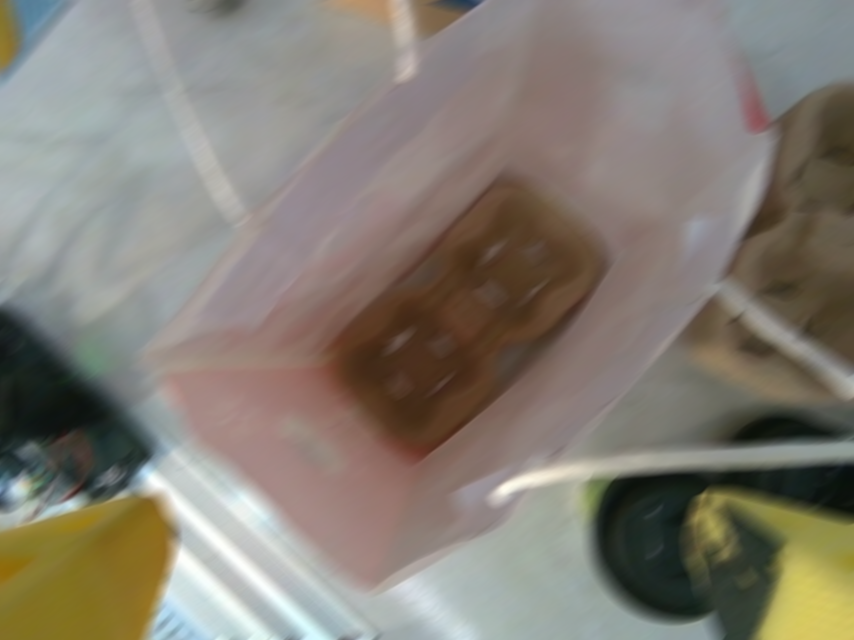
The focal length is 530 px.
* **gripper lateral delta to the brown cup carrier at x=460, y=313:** 3 centimetres to the right
